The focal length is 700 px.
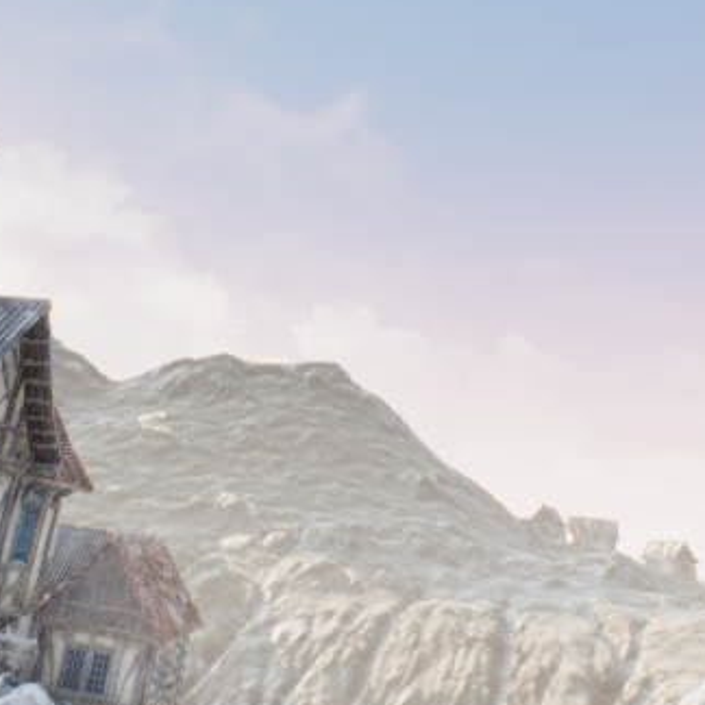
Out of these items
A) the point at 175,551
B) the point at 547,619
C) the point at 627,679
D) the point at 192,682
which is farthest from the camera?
the point at 175,551

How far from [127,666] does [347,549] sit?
56.7 m

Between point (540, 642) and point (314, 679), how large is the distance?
18.4 m

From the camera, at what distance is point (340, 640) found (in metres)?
61.0

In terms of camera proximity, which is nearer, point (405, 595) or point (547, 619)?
point (547, 619)

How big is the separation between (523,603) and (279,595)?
22.6 m

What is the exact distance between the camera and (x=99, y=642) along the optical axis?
25.5 metres

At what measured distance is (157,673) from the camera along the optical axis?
26.3 metres

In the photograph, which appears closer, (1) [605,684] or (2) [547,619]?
(1) [605,684]

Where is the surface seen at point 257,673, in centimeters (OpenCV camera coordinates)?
(-726, 2218, 5513)

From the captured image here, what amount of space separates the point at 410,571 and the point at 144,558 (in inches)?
2132

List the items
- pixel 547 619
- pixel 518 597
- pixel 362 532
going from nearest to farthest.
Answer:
pixel 547 619
pixel 518 597
pixel 362 532

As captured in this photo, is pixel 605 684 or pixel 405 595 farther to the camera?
pixel 405 595

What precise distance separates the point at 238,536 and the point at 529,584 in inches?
1245

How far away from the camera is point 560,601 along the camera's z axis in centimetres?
7634

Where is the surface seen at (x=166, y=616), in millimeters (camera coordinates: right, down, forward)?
(-6937, 9221, 27064)

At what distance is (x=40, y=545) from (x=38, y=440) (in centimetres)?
461

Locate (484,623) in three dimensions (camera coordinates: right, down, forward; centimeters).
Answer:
(1024, 2119, 6434)

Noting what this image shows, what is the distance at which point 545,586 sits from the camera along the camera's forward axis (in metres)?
83.2

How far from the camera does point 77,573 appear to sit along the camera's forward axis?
1006 inches

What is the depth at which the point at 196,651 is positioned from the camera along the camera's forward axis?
56601 mm

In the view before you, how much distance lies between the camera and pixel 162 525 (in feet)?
257

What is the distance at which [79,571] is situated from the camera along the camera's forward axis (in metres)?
25.6
